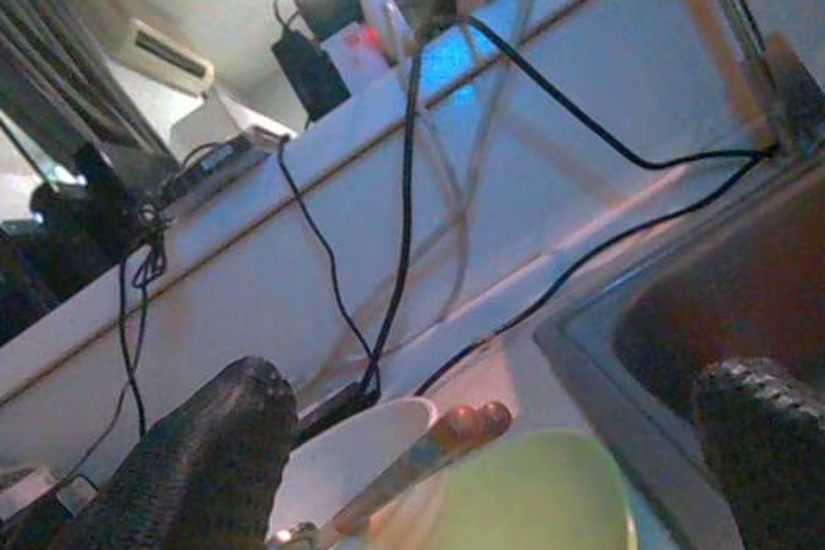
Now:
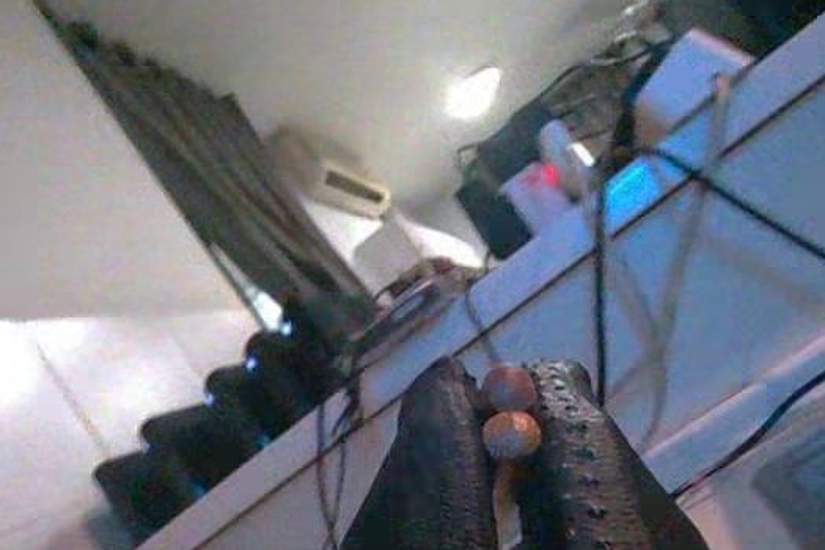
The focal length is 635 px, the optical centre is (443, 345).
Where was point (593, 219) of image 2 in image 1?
[407, 84]
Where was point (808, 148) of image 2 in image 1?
[603, 38]
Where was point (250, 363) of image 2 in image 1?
[36, 218]
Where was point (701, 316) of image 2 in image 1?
[502, 189]
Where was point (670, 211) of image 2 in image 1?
[478, 87]
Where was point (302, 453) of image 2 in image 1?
[102, 314]
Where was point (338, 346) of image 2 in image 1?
[140, 195]
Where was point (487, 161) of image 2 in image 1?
[308, 15]
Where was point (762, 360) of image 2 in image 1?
[552, 234]
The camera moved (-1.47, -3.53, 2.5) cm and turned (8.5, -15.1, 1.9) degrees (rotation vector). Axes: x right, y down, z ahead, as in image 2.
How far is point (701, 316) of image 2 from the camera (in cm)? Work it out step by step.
In image 1: (502, 189)
Lens distortion: small
Without the rotation = (502, 189) rotated by (-8.5, 15.1, -1.9) degrees = (672, 275)
Shift in y = 275 - 316 = -41 px
Pixels from centre = 275 - 345 = -70 px
Depth = (focal length · move down - pixels from centre · move ahead) / shift = (635 · (-3.53) - (-70) · 2.5) / (-41) = (-2241.55 - (-175)) / (-41) = -2066.55 / (-41) = 50.4 cm
